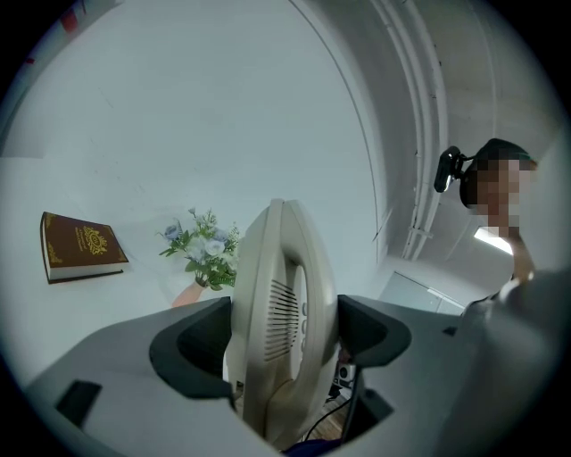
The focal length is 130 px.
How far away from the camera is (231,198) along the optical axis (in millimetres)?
458

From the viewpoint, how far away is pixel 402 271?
66.47 inches

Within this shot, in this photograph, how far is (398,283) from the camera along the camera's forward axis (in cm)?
162.8

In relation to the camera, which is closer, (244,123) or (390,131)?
(244,123)

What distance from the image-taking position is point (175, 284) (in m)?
0.406

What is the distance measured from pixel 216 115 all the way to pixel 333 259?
1.047 meters

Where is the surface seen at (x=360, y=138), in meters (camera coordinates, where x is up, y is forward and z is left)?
(0.644, 0.776, -0.548)

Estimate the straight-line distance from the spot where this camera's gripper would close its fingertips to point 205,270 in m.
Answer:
0.277

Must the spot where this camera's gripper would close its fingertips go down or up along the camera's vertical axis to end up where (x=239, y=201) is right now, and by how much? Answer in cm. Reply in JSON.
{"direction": "up", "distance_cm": 15.6}

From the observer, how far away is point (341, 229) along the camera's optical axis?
909 mm

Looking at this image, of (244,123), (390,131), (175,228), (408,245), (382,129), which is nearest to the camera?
(175,228)

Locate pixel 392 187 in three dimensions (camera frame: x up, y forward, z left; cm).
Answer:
(51.7, 138.2, -135.5)

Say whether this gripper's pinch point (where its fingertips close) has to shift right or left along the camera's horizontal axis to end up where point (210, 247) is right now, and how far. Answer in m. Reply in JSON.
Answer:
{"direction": "left", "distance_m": 0.177}

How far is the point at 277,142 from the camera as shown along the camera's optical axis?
1.572 feet

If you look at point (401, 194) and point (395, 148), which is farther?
point (401, 194)

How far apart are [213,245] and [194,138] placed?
1.121 ft

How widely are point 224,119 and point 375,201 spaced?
1.341 meters

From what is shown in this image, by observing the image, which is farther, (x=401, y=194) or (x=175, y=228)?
(x=401, y=194)

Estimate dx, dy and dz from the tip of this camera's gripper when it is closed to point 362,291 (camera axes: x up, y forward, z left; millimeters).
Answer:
(-898, 1665, -1193)

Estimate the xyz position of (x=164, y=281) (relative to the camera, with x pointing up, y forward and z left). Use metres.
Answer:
(-0.187, 0.368, 0.423)

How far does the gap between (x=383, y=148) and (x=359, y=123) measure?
51.7 centimetres

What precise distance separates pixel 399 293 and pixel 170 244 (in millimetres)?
2555

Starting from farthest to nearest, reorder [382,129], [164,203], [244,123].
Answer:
1. [382,129]
2. [244,123]
3. [164,203]

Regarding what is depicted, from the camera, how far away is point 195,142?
1.096 ft

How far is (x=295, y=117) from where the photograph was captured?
1.580 ft

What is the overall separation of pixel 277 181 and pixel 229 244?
330mm

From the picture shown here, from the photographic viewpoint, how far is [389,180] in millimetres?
1269
